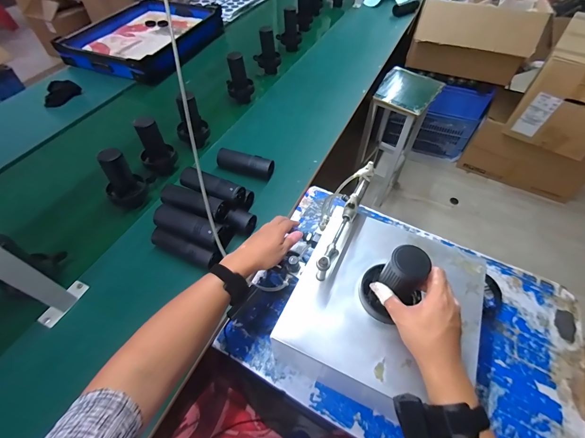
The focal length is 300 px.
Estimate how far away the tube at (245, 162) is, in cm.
87.4
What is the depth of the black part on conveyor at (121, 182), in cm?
74.7
